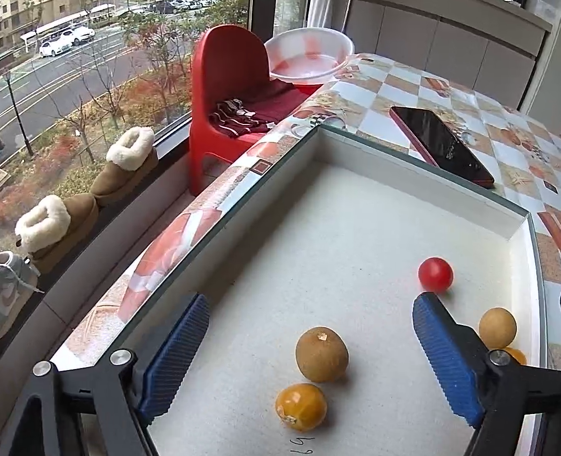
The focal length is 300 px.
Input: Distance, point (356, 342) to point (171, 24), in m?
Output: Around 1.175 metres
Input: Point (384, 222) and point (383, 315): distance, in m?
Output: Around 0.082 metres
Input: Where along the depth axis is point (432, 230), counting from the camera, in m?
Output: Around 0.222 metres
